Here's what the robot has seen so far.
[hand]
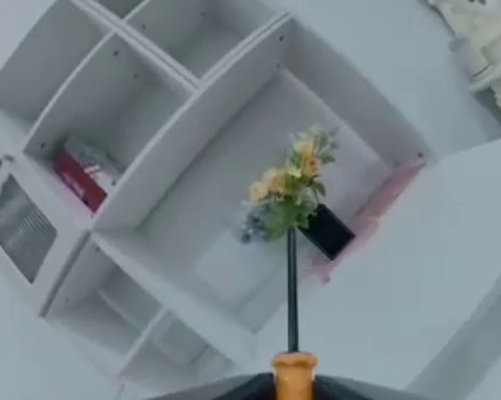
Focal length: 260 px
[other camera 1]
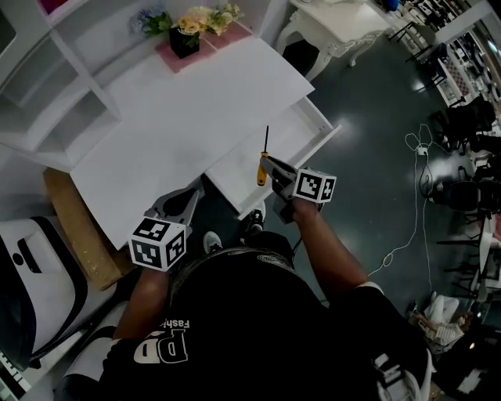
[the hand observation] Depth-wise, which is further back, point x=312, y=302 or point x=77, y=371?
Point x=77, y=371
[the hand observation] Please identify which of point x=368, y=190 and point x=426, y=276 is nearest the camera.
Point x=426, y=276
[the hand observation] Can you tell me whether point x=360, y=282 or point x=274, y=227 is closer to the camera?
Point x=360, y=282
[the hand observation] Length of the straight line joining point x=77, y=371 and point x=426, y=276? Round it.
Roughly 47 inches
